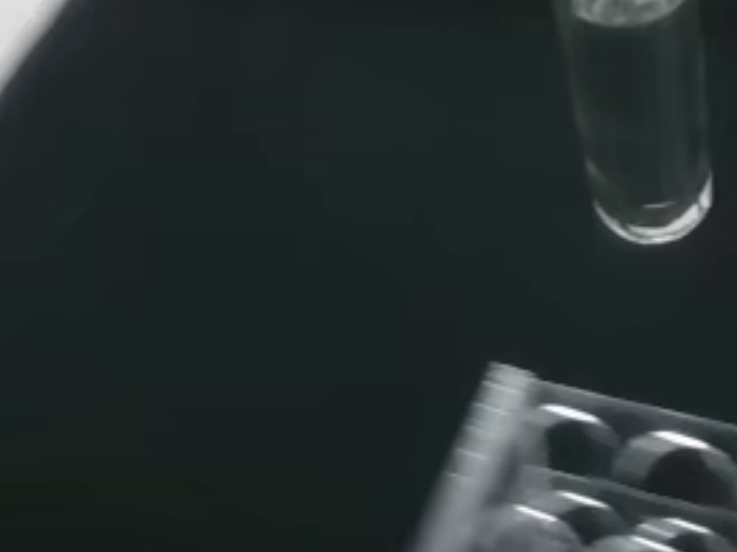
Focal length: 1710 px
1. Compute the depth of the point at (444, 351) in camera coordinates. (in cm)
about 45.2 centimeters
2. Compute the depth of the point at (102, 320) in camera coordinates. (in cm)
about 47.6 centimeters
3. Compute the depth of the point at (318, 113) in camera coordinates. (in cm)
about 51.3 centimeters
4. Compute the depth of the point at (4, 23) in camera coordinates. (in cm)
about 151.5 centimeters
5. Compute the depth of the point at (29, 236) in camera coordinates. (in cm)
about 50.0 centimeters
